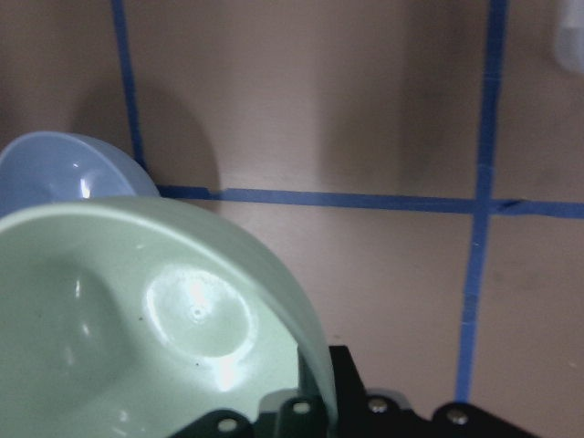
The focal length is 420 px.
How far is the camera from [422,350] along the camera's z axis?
0.310m

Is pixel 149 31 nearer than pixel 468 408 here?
No

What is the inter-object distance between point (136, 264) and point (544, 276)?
9.65 inches

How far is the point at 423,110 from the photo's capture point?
25.8 centimetres

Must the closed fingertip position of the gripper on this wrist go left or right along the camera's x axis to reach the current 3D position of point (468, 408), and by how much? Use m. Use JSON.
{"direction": "right", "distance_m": 0.033}

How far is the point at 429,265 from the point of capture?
28.8cm

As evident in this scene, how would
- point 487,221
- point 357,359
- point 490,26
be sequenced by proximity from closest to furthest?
point 490,26 → point 487,221 → point 357,359

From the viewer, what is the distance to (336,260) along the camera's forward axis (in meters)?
0.305

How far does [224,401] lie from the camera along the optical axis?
180mm

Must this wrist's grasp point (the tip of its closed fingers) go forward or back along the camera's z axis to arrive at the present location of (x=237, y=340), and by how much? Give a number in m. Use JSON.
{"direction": "forward", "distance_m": 0.022}

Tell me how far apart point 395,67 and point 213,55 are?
119 millimetres

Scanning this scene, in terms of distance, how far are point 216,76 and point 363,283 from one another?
0.580 ft

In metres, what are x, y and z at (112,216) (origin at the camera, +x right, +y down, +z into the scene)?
(-0.051, -0.001, 0.119)

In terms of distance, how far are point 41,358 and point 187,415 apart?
0.062m

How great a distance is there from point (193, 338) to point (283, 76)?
17.4 centimetres

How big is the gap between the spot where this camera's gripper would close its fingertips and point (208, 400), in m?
0.056

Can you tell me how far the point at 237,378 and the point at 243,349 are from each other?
0.012 meters

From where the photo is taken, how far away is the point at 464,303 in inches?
11.40

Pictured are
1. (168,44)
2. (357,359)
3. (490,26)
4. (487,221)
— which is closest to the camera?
(490,26)

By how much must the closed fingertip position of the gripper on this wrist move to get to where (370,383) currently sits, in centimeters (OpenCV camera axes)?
(4.8, 7.0, 17.0)

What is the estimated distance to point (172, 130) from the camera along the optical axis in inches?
12.13

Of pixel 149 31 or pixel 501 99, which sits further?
pixel 149 31

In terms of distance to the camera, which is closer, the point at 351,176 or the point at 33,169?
the point at 351,176

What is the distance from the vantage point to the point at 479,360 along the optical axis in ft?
0.985

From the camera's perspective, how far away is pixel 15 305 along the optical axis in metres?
0.150

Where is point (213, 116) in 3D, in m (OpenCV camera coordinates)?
(-0.056, -0.073, 0.296)

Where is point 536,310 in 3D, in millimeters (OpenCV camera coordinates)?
(160, 59, 278)
